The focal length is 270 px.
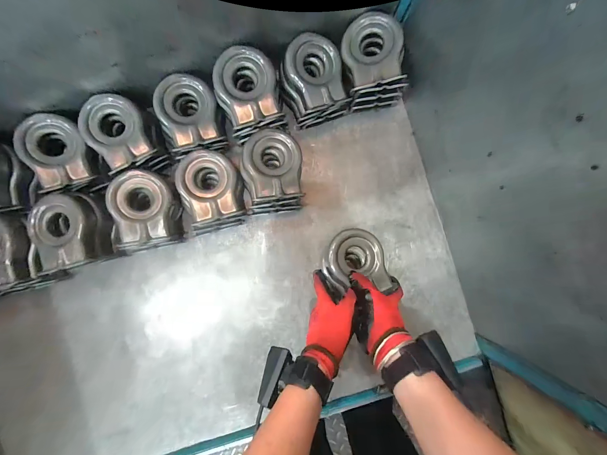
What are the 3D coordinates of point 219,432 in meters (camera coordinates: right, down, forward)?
(-0.155, 0.378, 0.503)

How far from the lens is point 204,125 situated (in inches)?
17.77

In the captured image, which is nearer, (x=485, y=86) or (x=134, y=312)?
(x=485, y=86)

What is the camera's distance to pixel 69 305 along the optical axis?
0.51 metres

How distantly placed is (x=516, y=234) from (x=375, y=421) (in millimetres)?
526

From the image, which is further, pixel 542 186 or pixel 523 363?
pixel 523 363

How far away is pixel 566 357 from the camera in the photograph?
33.4cm

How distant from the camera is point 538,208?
1.012ft

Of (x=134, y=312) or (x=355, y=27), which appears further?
(x=134, y=312)

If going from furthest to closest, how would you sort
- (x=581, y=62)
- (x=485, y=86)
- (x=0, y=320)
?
1. (x=0, y=320)
2. (x=485, y=86)
3. (x=581, y=62)

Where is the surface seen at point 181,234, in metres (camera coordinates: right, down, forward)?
(-0.230, 0.013, 0.515)

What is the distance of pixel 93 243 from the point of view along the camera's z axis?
45.1 centimetres

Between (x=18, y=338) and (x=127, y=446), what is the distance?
0.28m

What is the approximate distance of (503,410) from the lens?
0.78 m

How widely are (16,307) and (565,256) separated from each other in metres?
0.84

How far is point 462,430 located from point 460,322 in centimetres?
28.8

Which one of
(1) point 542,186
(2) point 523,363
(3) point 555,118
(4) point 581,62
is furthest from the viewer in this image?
(2) point 523,363

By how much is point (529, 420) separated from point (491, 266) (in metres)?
0.59

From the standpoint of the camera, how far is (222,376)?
0.51 m

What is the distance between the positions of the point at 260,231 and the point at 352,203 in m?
0.18

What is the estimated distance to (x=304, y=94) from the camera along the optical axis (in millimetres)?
449

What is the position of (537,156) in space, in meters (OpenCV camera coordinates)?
(0.249, -0.076, 0.290)

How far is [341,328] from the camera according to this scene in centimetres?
36.7
